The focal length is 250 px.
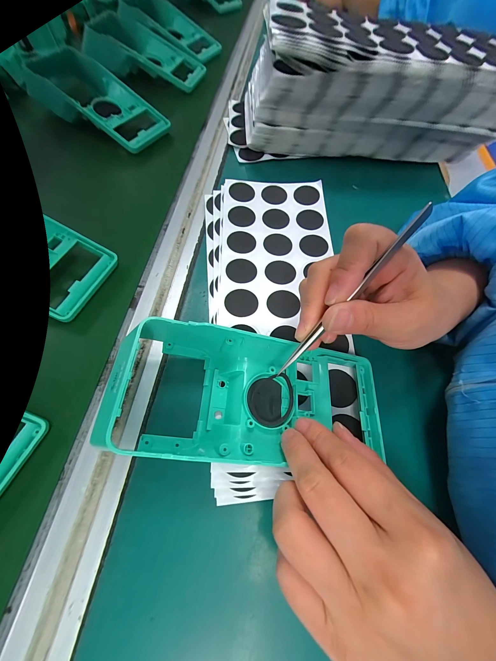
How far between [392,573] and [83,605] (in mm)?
166

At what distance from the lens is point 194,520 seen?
159mm

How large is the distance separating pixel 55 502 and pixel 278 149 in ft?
1.379

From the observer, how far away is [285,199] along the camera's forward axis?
0.286 meters

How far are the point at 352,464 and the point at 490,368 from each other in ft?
0.352

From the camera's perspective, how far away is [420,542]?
94 mm

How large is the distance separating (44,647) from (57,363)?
163 mm

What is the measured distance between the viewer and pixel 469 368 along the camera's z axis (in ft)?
0.522

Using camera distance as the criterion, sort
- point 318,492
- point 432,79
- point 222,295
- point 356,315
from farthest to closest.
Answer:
point 432,79 → point 222,295 → point 356,315 → point 318,492

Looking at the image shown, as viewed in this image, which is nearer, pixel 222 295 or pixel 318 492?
pixel 318 492

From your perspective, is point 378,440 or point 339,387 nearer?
point 378,440

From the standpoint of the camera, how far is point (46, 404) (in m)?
0.186

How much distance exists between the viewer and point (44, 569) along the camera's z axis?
14.8 centimetres

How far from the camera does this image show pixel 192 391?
0.192 m

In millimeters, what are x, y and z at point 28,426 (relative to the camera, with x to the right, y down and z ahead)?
(-151, 66, 172)

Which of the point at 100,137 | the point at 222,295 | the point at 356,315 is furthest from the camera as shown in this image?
the point at 100,137

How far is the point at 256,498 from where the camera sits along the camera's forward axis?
165 mm

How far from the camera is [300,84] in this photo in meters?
0.259

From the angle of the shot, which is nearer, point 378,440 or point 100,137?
point 378,440

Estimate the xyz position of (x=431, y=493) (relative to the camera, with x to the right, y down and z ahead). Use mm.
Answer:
(121, 107, 165)

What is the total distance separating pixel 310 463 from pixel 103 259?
0.814 feet

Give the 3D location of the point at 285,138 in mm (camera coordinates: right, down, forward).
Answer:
(46, -240, 312)

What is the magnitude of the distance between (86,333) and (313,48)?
0.339 meters
